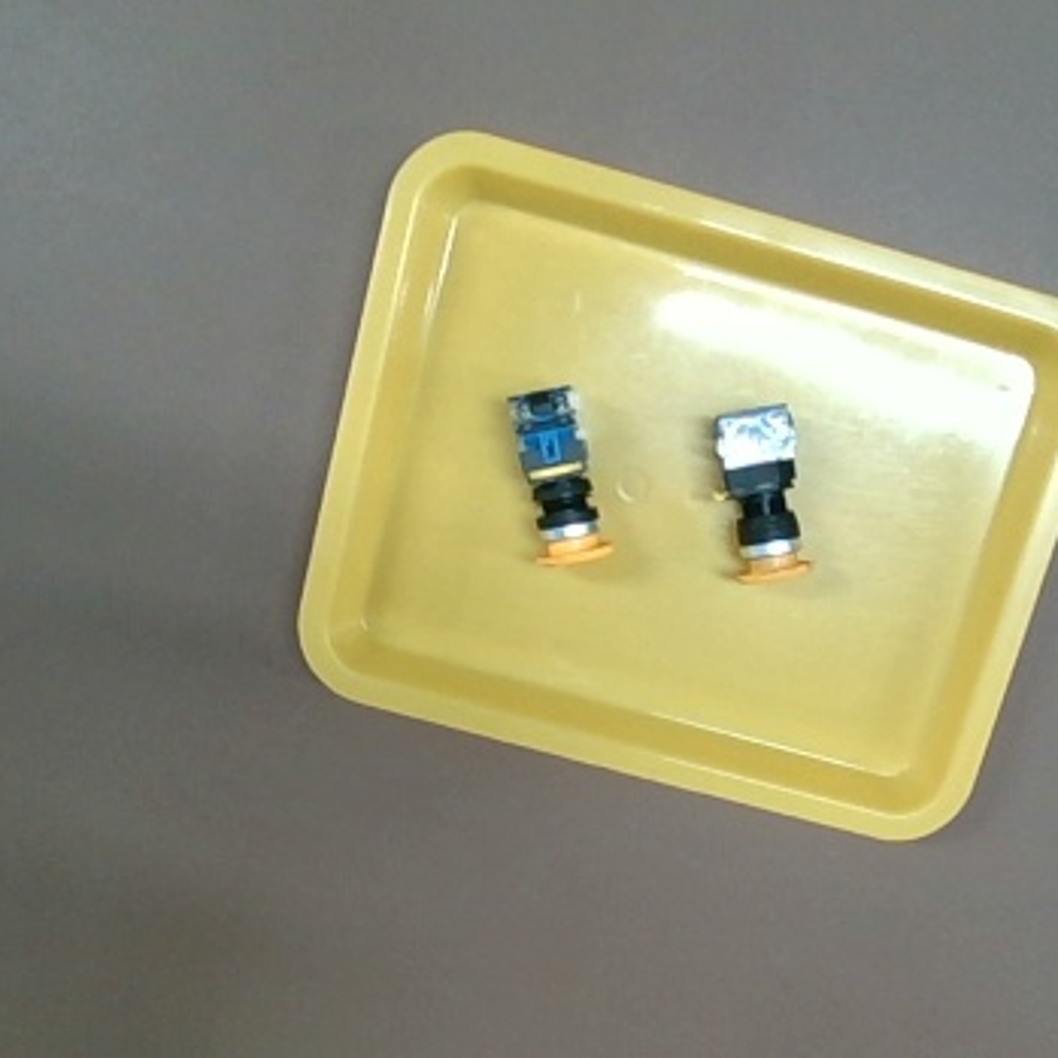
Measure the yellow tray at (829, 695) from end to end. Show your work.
Actual size ≈ 32.9 cm
Edges: (346, 397), (1037, 586)
Size in the image = √((1037 − 346)² + (586 − 397)²) = 716 px
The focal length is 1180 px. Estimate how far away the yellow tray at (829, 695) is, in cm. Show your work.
Depth = focal length × actual size ÷ size in the image = 1180 × 32.9 ÷ 716 = 54.2 cm
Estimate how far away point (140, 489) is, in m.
0.57
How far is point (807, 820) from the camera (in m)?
0.60
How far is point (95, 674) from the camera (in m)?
0.59
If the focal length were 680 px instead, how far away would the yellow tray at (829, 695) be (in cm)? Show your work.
Depth = focal length × actual size ÷ size in the image = 680 × 32.9 ÷ 716 = 31.2 cm
